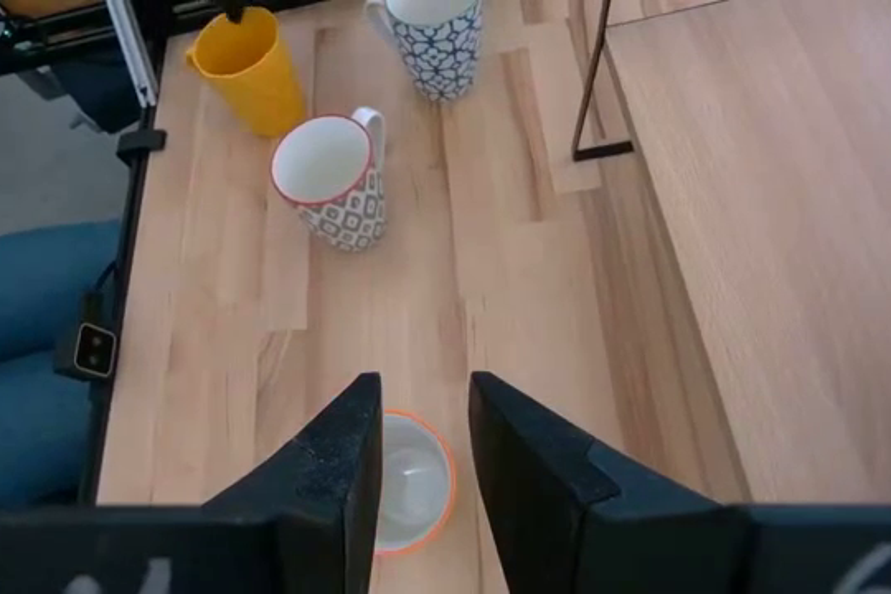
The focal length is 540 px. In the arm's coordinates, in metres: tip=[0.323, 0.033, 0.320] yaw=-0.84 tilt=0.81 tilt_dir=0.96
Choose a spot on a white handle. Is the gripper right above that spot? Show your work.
White handle: at (368, 116)
Spot straight below the gripper: (493, 498)
Gap right in the picture ≈ -0.073 m
Gap up in the picture ≈ 0.290 m
Picture right, in the arm's axes = (cos(yaw), sin(yaw)) = (cos(-0.84), sin(-0.84)) = (0.667, -0.745)
Picture up, in the arm's axes = (-sin(yaw), cos(yaw)) = (0.745, 0.667)
Move = gap right × picture right + gap up × picture up = -0.073 × (0.667, -0.745) + 0.290 × (0.745, 0.667) = (0.167, 0.248) m
Goal = tip + move = (0.323, 0.033) + (0.167, 0.248) = (0.490, 0.281) m
Distance to move = √(0.167² + 0.248²) = 0.299 m
Lined up (within 0.02 m)? 0.299 ≥ 0.02, so no
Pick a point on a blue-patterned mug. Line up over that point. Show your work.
Blue-patterned mug: at (429, 27)
Spot straight below the gripper: (493, 498)
Gap right in the picture ≈ -0.018 m
Gap up in the picture ≈ 0.364 m
Picture right, in the arm's axes = (cos(yaw), sin(yaw)) = (cos(-0.84), sin(-0.84)) = (0.667, -0.745)
Picture up, in the arm's axes = (-sin(yaw), cos(yaw)) = (0.745, 0.667)
Move = gap right × picture right + gap up × picture up = -0.018 × (0.667, -0.745) + 0.364 × (0.745, 0.667) = (0.259, 0.256) m
Goal = tip + move = (0.323, 0.033) + (0.259, 0.256) = (0.582, 0.289) m
Distance to move = √(0.259² + 0.256²) = 0.364 m
Lined up before moving (within 0.02 m)? 0.364 ≥ 0.02, so no
